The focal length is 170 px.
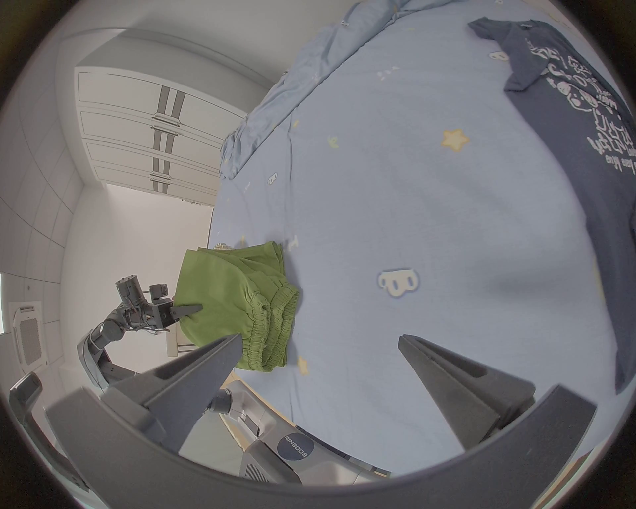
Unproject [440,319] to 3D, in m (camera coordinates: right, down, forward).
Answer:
(0.129, 0.069, 0.152)

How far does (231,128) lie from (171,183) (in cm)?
111.5

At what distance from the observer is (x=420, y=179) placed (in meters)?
0.19

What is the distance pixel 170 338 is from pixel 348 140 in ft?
11.30

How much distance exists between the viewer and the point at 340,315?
0.24 meters

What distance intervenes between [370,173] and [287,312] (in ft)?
0.92

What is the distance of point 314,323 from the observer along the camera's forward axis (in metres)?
0.28

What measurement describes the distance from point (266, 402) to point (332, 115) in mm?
731

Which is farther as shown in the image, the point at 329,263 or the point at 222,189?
the point at 222,189

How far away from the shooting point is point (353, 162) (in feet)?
0.88

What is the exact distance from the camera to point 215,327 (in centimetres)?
30.2

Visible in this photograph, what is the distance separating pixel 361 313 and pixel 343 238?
0.11 metres

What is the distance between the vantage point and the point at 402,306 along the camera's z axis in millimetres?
184

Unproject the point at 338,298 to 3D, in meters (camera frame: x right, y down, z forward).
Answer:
(0.031, 0.066, 0.252)

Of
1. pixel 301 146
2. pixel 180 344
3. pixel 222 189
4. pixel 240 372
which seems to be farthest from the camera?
pixel 180 344

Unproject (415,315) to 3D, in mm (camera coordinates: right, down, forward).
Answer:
(110, 69, 172)

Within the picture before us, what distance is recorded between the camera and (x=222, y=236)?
802 mm

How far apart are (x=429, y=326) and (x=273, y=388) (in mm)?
372

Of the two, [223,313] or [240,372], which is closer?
[223,313]

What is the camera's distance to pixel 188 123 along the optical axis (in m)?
0.90

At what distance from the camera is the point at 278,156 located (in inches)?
19.08

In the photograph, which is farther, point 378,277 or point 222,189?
point 222,189

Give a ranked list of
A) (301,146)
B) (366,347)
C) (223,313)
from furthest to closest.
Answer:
(301,146), (223,313), (366,347)
